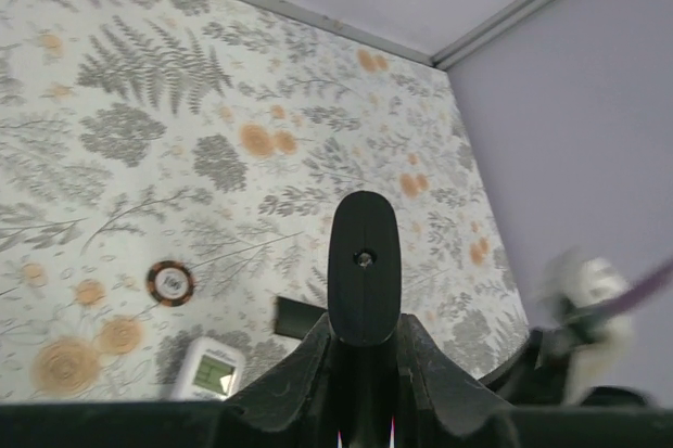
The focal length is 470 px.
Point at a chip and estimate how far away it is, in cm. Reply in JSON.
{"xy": [172, 282], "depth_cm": 39.1}
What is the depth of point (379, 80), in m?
0.721
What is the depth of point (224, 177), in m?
0.462
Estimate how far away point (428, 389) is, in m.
0.086
